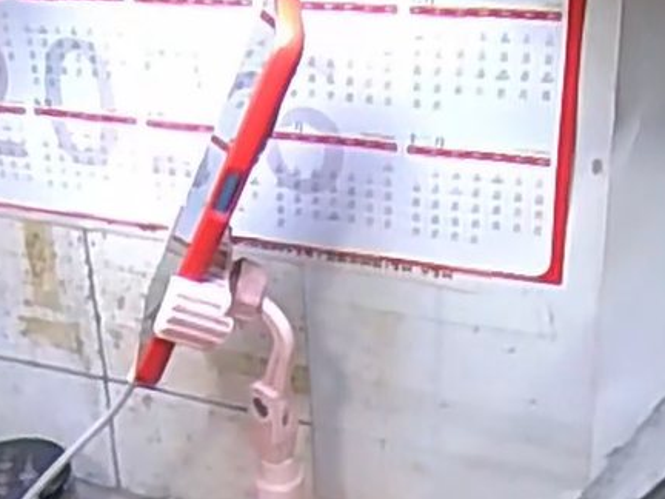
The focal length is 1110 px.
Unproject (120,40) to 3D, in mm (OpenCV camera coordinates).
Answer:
(-105, -103, 544)

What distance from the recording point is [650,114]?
1.472 ft

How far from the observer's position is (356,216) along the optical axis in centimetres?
53.3

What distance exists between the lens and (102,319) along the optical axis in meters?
0.629

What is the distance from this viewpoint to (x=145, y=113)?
0.555m

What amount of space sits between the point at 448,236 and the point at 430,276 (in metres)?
0.023

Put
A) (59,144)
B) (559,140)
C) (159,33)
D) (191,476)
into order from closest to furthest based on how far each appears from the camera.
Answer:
(559,140) < (159,33) < (59,144) < (191,476)

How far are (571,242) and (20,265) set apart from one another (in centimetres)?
32.0

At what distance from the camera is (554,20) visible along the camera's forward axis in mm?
462

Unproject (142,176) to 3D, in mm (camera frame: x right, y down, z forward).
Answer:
(-99, -38, 572)

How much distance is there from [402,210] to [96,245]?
0.186m

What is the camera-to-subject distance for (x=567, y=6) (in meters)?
0.458

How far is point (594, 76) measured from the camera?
1.524 ft

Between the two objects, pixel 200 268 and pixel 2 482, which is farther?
pixel 2 482

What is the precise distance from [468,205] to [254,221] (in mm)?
109

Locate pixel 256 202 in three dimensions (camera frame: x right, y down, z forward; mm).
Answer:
(-38, -23, 548)

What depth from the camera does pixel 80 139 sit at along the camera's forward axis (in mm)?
580

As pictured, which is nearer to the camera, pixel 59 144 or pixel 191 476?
pixel 59 144

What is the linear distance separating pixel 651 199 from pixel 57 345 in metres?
0.355

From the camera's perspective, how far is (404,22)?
0.486 m

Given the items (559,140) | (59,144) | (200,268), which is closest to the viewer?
(200,268)

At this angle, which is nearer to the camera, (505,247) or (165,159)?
(505,247)

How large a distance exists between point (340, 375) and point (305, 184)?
0.108 meters
